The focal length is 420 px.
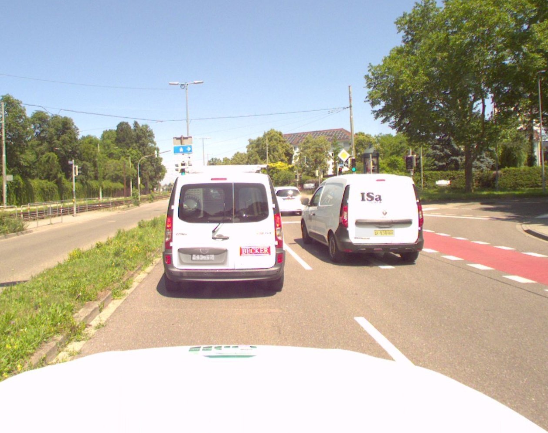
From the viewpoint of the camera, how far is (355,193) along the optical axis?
8.32 m

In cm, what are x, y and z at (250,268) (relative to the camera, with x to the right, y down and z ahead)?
(-37, 69, 577)

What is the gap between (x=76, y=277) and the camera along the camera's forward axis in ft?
20.5

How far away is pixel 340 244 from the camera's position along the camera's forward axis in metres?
8.41

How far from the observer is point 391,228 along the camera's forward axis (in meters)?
8.34

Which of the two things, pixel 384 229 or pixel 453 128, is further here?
pixel 453 128

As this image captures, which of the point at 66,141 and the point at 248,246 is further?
the point at 66,141

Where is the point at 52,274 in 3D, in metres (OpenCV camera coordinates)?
(-3.60, 0.94, 6.46)

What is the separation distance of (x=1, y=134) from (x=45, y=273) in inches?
1595

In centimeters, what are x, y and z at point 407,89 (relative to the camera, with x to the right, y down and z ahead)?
(1125, -1098, 3803)

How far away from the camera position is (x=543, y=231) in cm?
1366

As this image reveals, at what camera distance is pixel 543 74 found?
1626 inches

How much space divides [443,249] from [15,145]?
4411 centimetres

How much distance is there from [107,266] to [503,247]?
913cm

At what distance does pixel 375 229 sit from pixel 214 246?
3868 millimetres

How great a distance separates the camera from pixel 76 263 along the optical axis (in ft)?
24.3

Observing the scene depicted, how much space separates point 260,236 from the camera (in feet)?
19.1

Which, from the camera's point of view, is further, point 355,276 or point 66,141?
point 66,141

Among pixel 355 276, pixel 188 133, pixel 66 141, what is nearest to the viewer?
pixel 355 276

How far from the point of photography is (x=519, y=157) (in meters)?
73.4

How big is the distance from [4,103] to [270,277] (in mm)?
44612

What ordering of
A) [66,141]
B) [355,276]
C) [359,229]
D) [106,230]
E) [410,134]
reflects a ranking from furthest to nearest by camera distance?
[66,141]
[410,134]
[106,230]
[359,229]
[355,276]

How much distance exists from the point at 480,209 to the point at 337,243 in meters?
19.2
